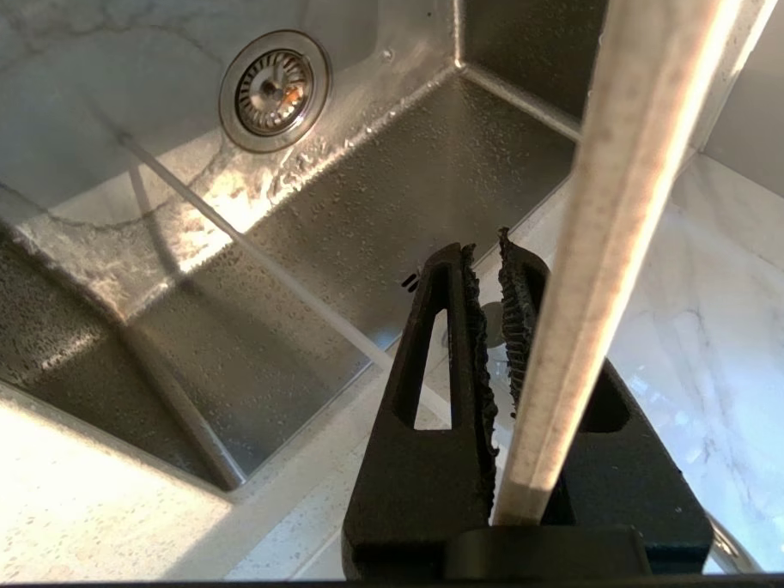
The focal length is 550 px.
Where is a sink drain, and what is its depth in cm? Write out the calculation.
Position in the image: (274, 91)
Endpoints: (236, 142), (311, 40)
Span in the image = √((311 − 236)² + (142 − 40)²) = 127 px
Physical span ≈ 11.5 cm
Distance from the camera = focal length × physical span ÷ span in the image = 550 × 11.5 ÷ 127 = 49.8 cm
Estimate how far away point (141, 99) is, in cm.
41.6
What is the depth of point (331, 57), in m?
0.53
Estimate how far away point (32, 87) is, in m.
0.36
